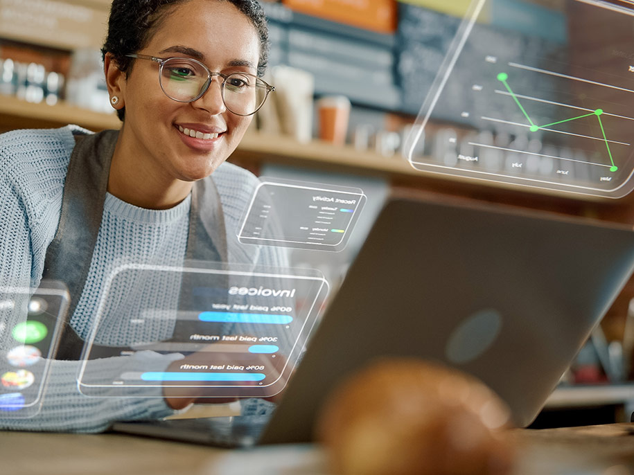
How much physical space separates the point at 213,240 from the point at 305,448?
2.31ft

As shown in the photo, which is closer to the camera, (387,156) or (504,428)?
(504,428)

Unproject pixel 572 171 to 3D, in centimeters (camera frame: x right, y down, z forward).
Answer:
(49, -13, 140)

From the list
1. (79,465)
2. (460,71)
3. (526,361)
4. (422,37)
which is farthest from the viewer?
(422,37)

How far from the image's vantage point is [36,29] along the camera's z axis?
7.49 ft

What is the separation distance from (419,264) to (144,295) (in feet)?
1.35

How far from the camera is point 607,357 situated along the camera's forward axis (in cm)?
310

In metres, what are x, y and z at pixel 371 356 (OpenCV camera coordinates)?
(0.05, 0.10, 0.64)

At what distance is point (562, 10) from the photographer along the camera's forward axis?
2.37m

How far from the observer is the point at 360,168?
277 centimetres

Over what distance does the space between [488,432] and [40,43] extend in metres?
2.26

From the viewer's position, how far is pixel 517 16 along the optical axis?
10.6ft

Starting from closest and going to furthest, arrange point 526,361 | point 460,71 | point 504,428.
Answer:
point 504,428 < point 526,361 < point 460,71

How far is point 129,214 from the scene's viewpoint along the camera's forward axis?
46.8 inches

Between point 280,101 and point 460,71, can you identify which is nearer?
point 460,71

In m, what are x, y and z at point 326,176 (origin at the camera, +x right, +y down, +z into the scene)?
(0.04, -0.24, 2.81)

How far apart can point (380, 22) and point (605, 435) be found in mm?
2464

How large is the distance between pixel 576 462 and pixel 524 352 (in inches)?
12.6

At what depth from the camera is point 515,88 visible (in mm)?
1239

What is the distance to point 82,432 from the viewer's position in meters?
0.78

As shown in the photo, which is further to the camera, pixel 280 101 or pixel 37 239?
pixel 280 101

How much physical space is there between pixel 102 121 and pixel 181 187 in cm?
107

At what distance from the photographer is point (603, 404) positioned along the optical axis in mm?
2722
